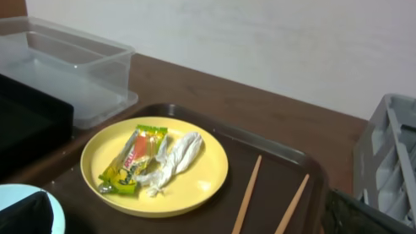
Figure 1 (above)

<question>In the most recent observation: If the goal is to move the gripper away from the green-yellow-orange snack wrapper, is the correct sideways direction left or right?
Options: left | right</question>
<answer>right</answer>
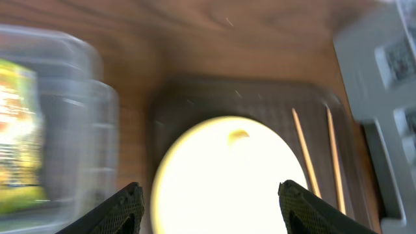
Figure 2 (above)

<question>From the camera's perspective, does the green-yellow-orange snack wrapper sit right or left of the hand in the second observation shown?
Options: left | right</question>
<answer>left</answer>
